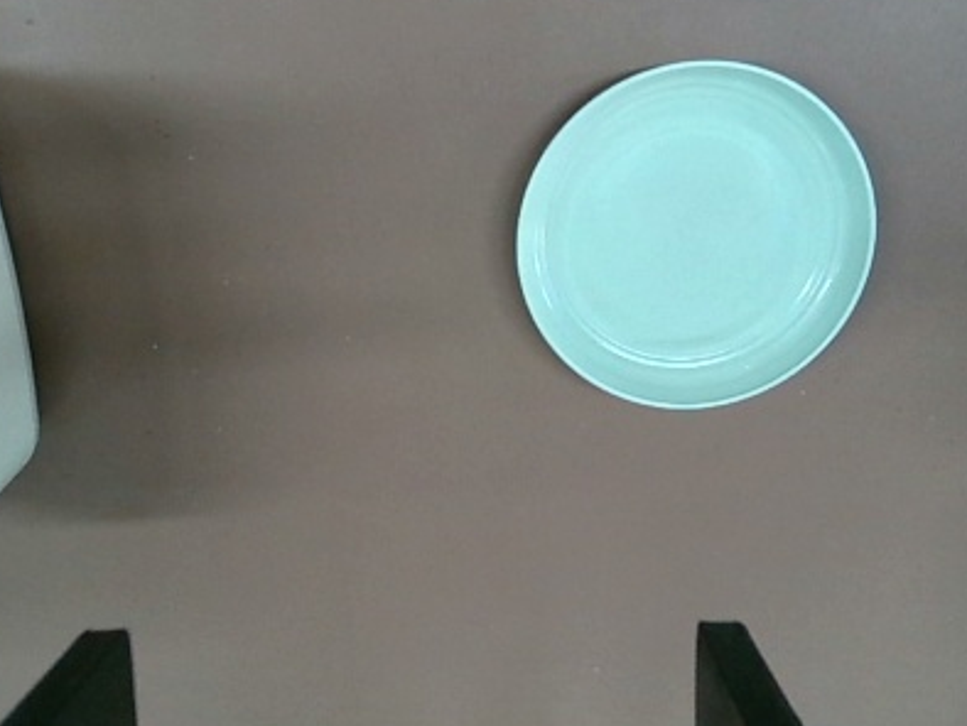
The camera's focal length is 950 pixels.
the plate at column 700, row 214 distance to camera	53.8 cm.
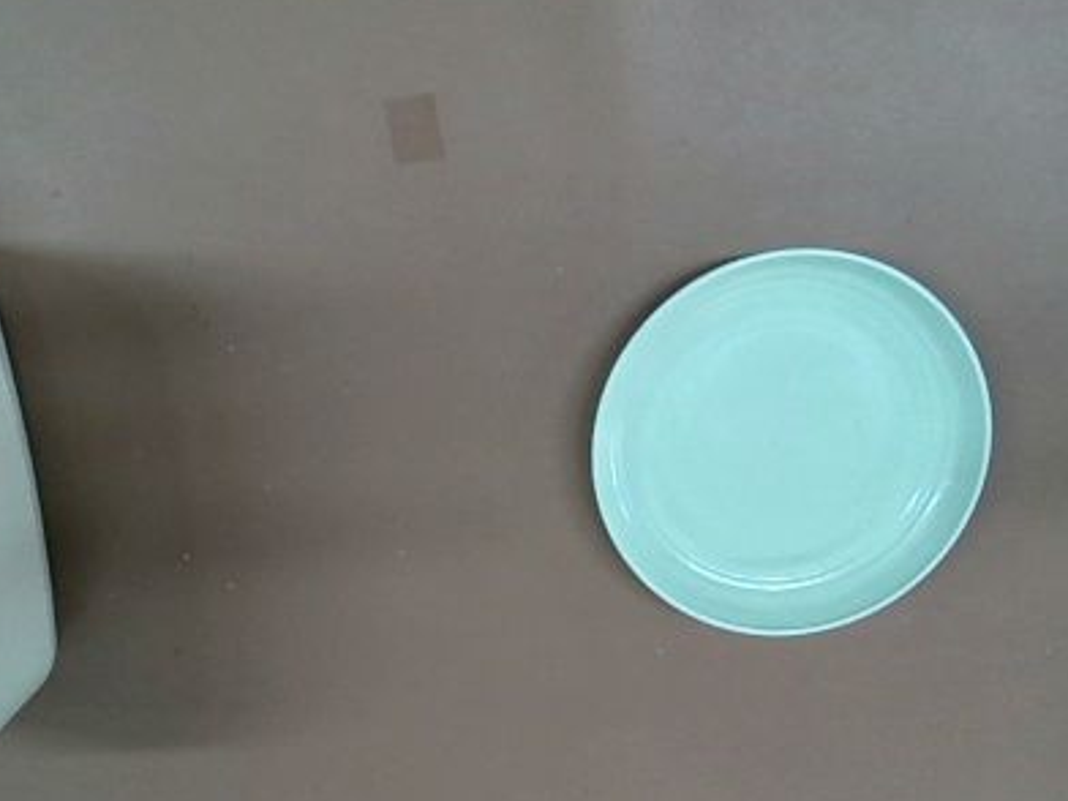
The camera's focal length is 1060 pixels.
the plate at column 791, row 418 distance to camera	53.7 cm.
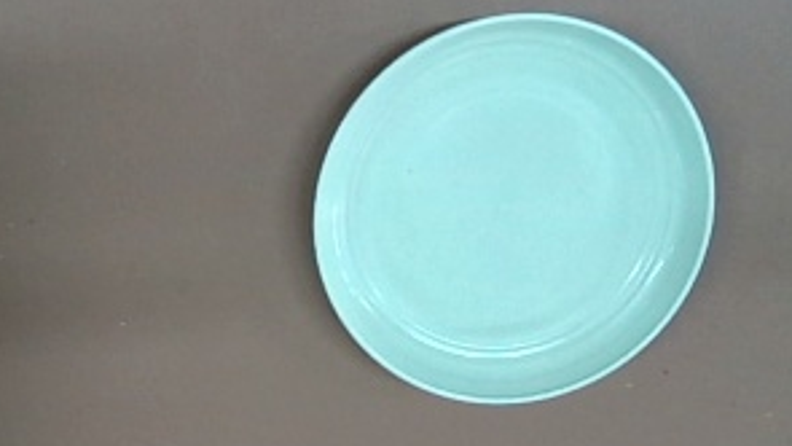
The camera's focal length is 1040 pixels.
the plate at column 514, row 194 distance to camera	52.6 cm.
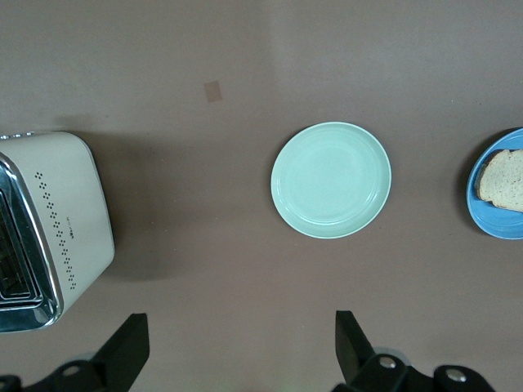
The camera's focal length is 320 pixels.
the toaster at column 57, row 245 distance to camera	40.8 cm.
